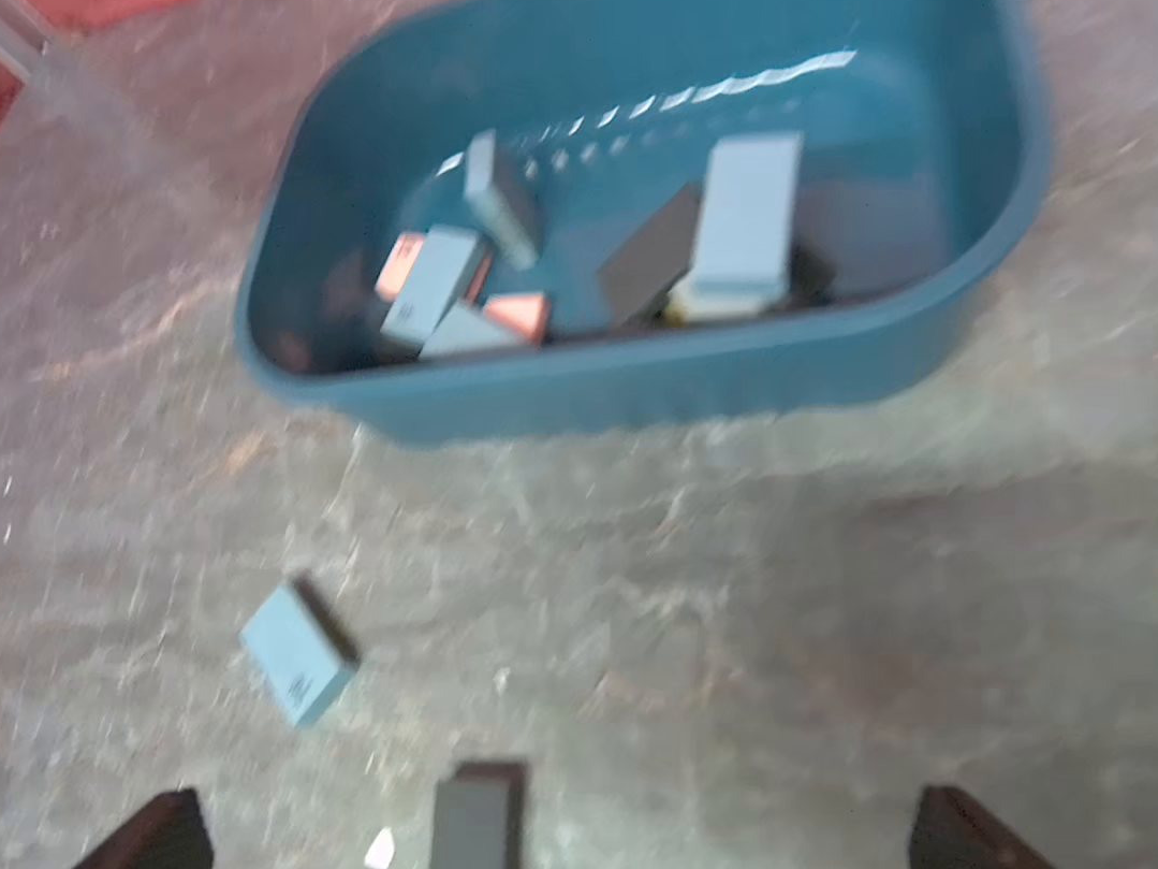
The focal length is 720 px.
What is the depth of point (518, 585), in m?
0.24
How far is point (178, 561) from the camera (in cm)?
30.5
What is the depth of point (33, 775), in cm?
28.7
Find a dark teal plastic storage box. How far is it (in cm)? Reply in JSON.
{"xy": [822, 12], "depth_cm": 26.2}
